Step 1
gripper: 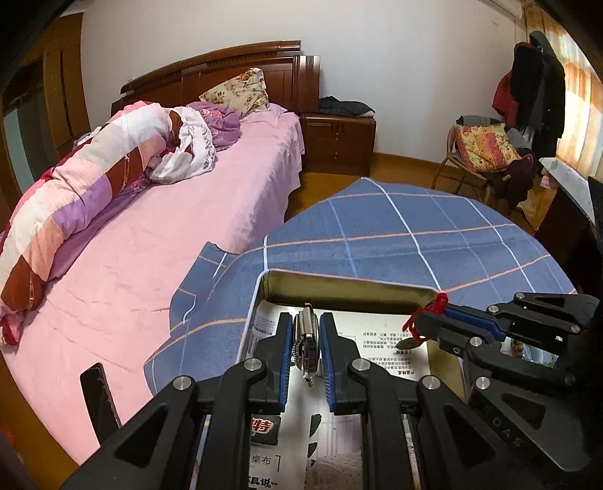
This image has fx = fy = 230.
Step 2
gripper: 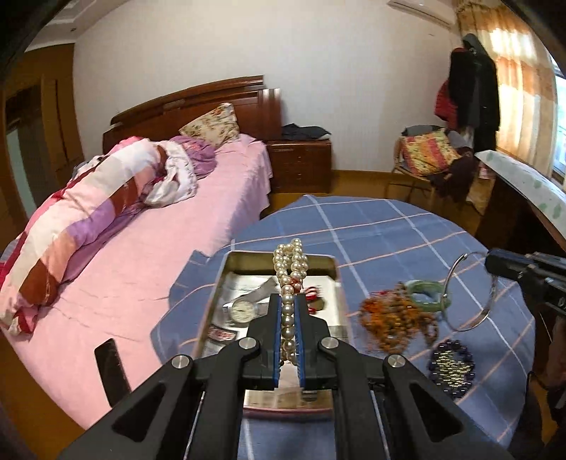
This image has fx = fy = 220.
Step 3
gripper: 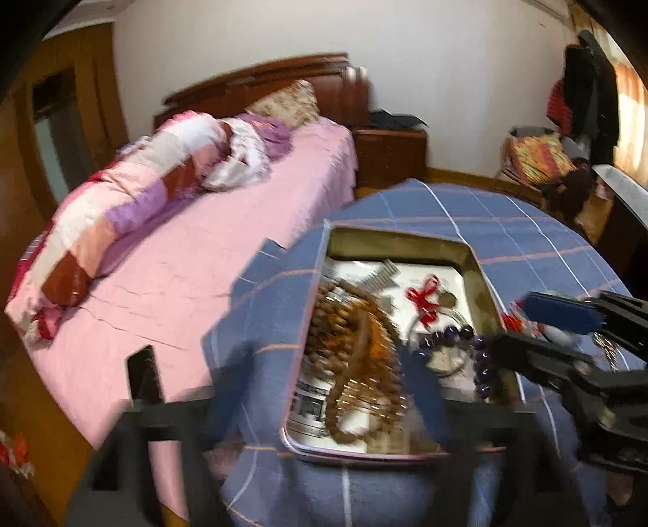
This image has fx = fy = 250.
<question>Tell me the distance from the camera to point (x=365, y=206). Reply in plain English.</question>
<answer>The z-distance from the camera to point (x=365, y=206) is 36 cm.</answer>
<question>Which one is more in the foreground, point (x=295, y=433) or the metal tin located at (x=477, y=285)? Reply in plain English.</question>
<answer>Of the two, point (x=295, y=433) and the metal tin located at (x=477, y=285), the one nearest the camera is point (x=295, y=433).</answer>
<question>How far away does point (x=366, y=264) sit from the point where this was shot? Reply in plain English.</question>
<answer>The distance from the camera to point (x=366, y=264) is 26 cm.</answer>
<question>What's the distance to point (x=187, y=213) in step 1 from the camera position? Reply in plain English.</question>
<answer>The camera is separated from point (x=187, y=213) in step 1 by 58 cm.</answer>
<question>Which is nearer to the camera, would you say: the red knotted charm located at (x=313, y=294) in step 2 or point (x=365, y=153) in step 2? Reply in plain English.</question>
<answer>Checking the red knotted charm located at (x=313, y=294) in step 2 against point (x=365, y=153) in step 2, the one with less depth is the red knotted charm located at (x=313, y=294) in step 2.</answer>
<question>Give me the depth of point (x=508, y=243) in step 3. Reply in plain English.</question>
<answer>Looking through the camera, point (x=508, y=243) in step 3 is about 29 cm away.</answer>
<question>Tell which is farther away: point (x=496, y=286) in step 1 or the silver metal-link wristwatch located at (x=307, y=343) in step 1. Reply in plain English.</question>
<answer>When point (x=496, y=286) in step 1 and the silver metal-link wristwatch located at (x=307, y=343) in step 1 are compared by camera distance, the farther is point (x=496, y=286) in step 1.</answer>
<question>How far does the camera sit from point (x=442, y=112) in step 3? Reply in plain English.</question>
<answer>The image puts point (x=442, y=112) in step 3 at a depth of 153 cm.</answer>
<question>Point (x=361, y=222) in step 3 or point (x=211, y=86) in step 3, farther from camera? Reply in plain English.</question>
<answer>Out of point (x=361, y=222) in step 3 and point (x=211, y=86) in step 3, the one further from the camera is point (x=211, y=86) in step 3.</answer>
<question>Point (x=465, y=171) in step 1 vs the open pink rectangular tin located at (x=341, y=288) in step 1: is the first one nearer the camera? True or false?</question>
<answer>False</answer>
